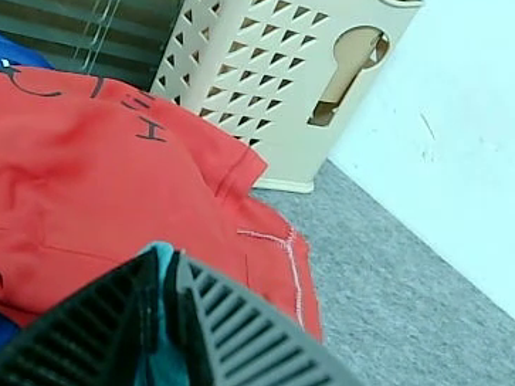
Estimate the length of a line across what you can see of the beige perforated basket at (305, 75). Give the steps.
Actual span ≈ 15.0 cm
Edges: (178, 19), (358, 101)
Span in pixels = √((358 - 178)² + (101 - 19)²) = 198 px
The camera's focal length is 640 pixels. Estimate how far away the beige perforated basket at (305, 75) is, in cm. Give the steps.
Distance = focal length · actual span / span in pixels = 640 · 15.0 / 198 = 48.5 cm
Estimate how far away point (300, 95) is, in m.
0.453
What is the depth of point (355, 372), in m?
0.343
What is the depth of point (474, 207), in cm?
51.9
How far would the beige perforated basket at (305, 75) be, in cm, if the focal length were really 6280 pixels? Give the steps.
Distance = focal length · actual span / span in pixels = 6280 · 15.0 / 198 = 475.8 cm
